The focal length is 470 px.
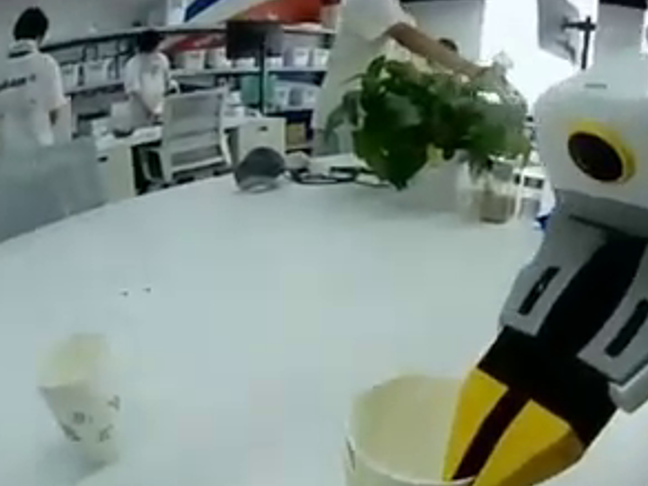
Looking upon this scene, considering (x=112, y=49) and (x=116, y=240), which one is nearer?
(x=116, y=240)

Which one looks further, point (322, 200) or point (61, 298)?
point (322, 200)

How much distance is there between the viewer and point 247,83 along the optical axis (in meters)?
4.438

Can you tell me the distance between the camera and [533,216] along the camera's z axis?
0.882 meters

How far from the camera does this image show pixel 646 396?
0.129 m

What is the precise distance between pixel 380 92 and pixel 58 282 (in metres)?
0.626

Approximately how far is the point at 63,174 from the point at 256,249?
25.22 inches

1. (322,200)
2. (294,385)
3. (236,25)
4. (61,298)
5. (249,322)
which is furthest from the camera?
(236,25)

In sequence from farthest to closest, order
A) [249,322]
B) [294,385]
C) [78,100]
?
[78,100]
[249,322]
[294,385]

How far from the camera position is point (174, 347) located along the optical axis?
472 mm

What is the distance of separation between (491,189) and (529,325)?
2.430 ft

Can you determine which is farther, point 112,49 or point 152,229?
point 112,49

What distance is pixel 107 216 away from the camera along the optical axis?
3.319 feet

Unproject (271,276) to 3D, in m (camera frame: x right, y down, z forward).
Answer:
(-0.070, 0.043, 0.630)

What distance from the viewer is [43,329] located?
0.526 meters

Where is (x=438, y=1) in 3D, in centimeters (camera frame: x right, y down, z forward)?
(141.6, -362.7, 614.8)

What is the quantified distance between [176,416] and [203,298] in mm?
220

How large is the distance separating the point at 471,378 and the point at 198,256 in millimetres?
597

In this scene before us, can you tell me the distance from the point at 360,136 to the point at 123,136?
253.3 cm

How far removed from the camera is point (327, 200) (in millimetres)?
1003

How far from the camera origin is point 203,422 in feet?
1.176

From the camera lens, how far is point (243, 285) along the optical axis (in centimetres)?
60.8

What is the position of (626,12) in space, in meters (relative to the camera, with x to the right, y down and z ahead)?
(3.369, -3.092, 4.413)
